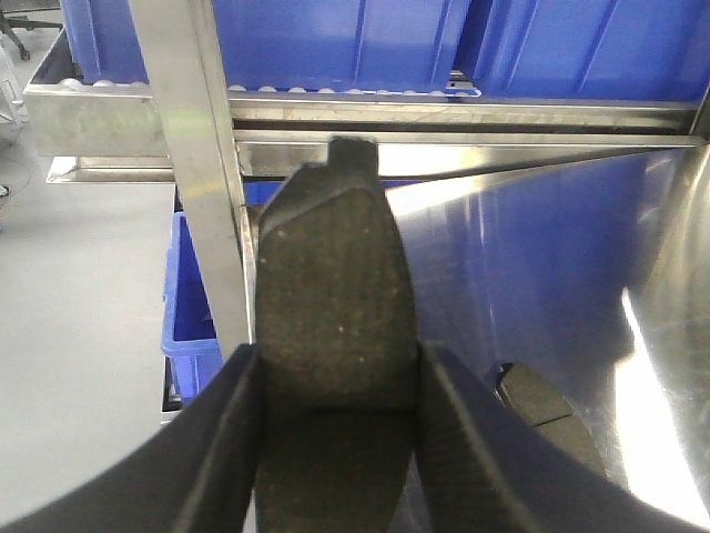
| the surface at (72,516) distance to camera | 6.0cm |
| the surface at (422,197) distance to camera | 58.3cm |
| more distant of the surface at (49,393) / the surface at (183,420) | the surface at (49,393) |
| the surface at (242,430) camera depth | 9.5cm |
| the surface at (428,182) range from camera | 60.6cm |
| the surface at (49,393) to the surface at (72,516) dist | 155.0cm |
